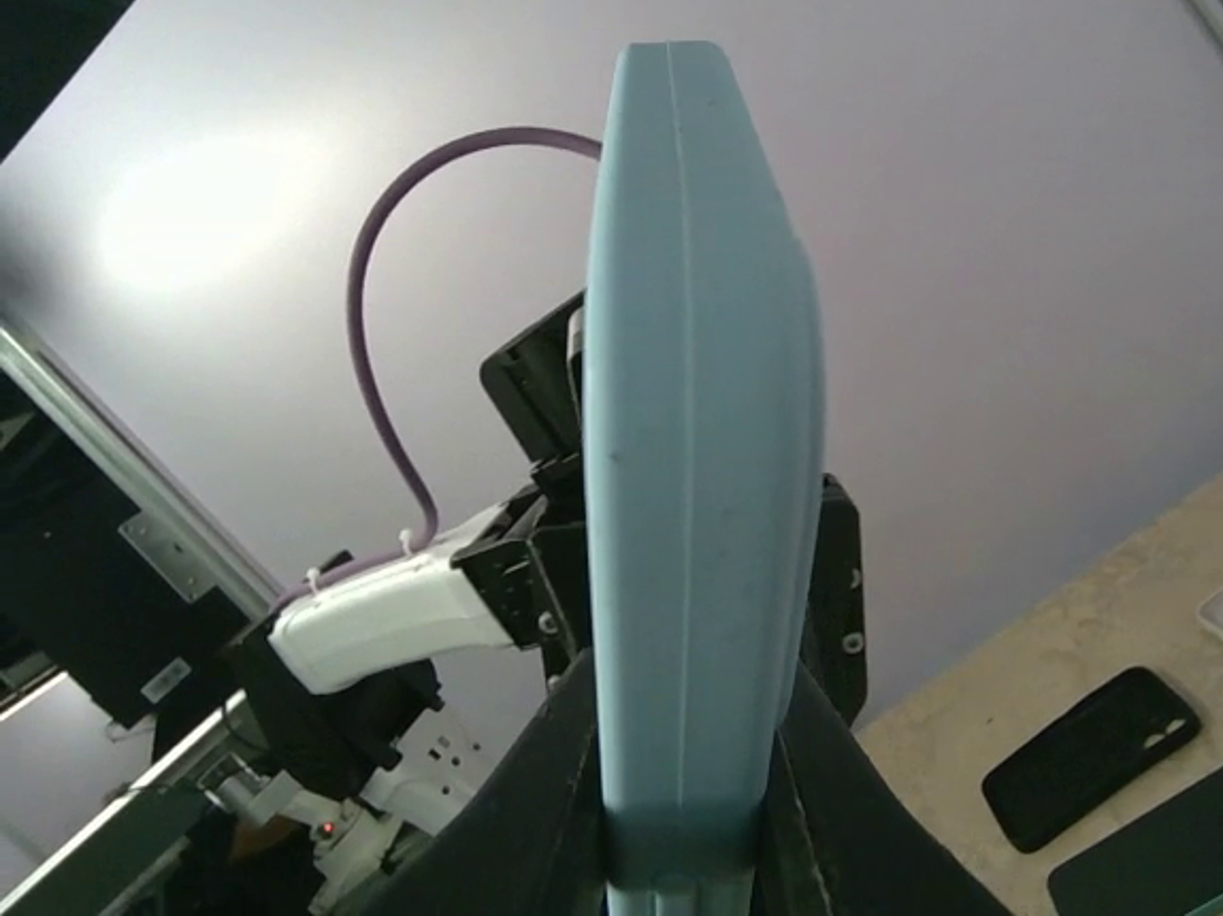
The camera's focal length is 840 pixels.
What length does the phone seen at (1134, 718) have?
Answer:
Maybe 0.150 m.
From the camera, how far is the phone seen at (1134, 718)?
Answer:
The camera is 0.569 m from the phone seen at (1134, 718).
